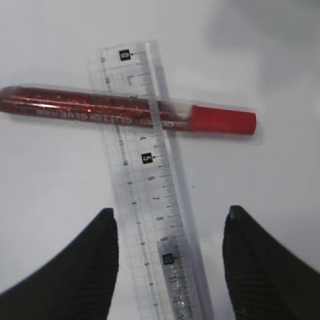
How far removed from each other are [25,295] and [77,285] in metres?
0.010

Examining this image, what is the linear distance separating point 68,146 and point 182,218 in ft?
0.233

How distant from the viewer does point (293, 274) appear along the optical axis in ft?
0.248

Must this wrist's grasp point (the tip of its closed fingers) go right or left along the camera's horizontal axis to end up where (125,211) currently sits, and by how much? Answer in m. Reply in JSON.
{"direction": "left", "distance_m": 0.021}

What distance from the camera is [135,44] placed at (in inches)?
6.15

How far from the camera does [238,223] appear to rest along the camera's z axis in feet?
0.337

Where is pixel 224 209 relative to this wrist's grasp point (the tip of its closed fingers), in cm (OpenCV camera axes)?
(3.1, 0.6, 5.3)

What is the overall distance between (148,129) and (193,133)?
1.02 inches

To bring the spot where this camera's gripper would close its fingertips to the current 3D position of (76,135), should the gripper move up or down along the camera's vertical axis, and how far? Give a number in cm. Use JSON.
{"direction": "up", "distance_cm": 3.4}

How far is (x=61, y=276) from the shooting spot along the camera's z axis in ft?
0.253

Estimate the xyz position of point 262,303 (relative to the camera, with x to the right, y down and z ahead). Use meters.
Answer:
(0.025, 0.034, 0.079)

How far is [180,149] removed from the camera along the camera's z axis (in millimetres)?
173

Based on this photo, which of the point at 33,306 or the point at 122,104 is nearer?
the point at 33,306

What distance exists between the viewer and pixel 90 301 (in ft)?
0.278

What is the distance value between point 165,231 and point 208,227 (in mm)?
25

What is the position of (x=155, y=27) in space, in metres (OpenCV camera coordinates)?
(-0.002, -0.069, 0.169)

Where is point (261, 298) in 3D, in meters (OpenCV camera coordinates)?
(0.025, 0.033, 0.080)

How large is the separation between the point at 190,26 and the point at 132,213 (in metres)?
0.102

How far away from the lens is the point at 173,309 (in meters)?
0.175

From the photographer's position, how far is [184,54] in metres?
0.170

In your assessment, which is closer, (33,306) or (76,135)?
(33,306)

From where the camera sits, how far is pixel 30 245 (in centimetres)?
17.6

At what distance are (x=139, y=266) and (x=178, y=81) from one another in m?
0.100

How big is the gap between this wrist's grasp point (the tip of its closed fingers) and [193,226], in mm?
57

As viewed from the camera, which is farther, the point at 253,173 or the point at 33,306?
the point at 253,173
